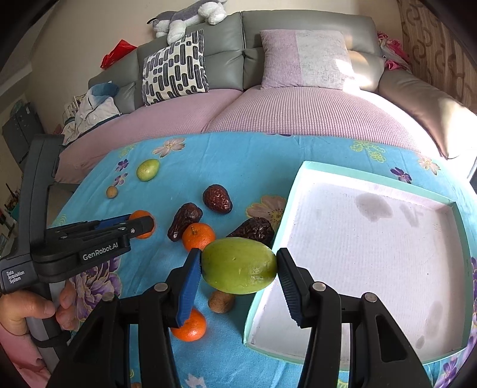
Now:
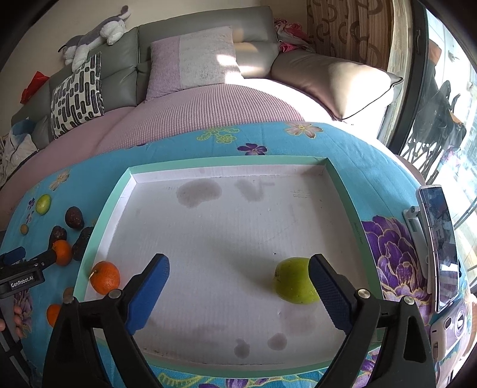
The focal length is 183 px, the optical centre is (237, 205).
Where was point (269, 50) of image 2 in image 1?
[377, 64]
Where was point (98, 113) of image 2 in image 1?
[202, 89]
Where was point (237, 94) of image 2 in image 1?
[363, 107]
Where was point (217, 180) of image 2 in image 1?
[386, 199]
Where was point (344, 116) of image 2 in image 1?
[450, 156]
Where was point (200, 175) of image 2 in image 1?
[373, 191]
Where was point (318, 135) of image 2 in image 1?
[439, 173]
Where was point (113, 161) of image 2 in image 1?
[255, 145]
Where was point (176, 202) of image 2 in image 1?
[357, 213]
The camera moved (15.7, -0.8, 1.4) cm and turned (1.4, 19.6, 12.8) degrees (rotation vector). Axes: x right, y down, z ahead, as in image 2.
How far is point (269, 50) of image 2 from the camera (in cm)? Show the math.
In image 1: (377, 64)
Lens distortion: too large to triangulate
Depth by eye: about 67.4 cm
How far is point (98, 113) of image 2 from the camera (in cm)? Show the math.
In image 1: (202, 89)
Lens distortion: too large to triangulate
Depth by eye: about 60.6 cm
